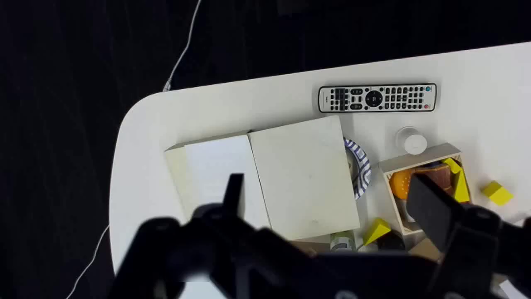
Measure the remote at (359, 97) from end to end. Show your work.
Real size ≈ 20.2 cm
Endpoints: (318, 98), (435, 97)
Apparent size = √((435 − 318)² + (98 − 97)²) = 117 px
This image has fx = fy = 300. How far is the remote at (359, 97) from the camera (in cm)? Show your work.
Depth = focal length × real size ÷ apparent size = 300 × 20.2 ÷ 117 = 51.8 cm
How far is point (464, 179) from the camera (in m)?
0.519
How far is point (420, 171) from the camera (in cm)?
52.9
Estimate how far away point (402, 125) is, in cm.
57.1
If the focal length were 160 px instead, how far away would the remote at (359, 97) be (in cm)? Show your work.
Depth = focal length × real size ÷ apparent size = 160 × 20.2 ÷ 117 = 27.6 cm
